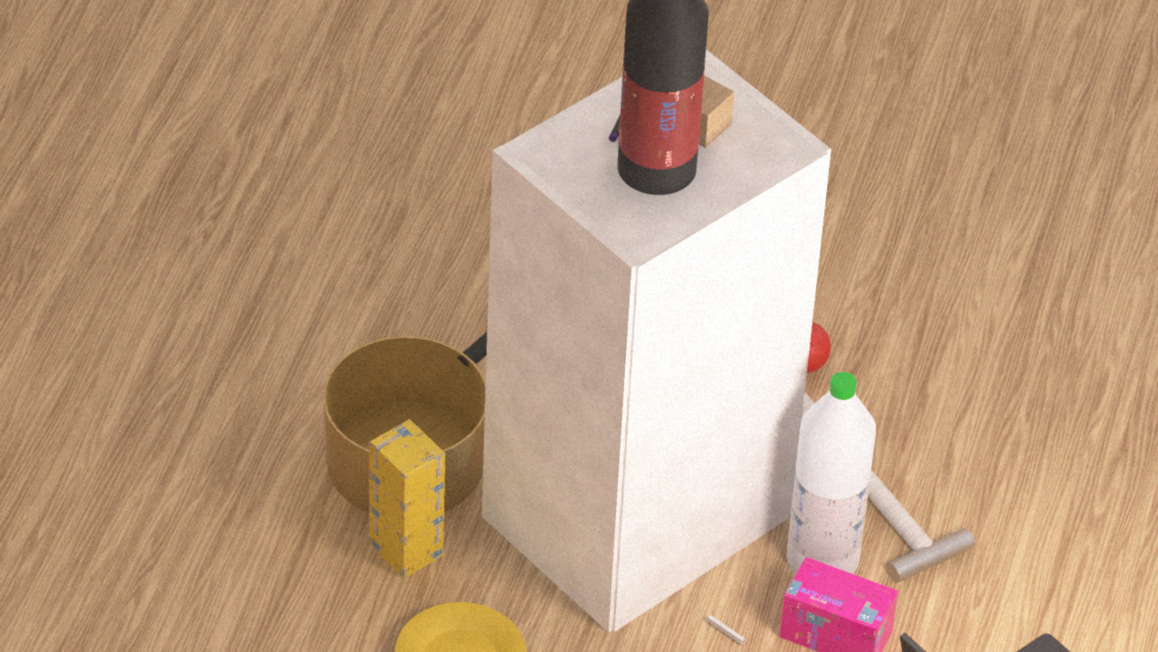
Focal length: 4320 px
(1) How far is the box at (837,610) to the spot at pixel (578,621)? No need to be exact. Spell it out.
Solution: Thirty-one centimetres
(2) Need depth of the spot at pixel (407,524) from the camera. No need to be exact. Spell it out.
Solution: Five hundred nine centimetres
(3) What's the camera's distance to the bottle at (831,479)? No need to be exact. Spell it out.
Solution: Five hundred four centimetres
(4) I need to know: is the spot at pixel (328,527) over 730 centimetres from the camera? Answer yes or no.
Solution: No
